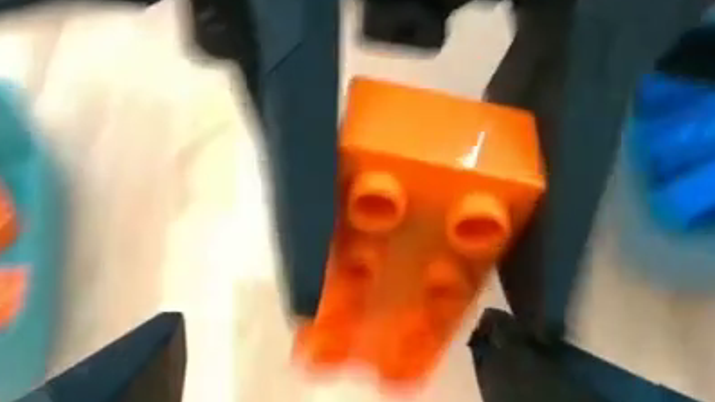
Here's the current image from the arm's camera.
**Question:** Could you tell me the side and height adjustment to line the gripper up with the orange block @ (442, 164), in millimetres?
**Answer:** right by 14 millimetres and up by 37 millimetres

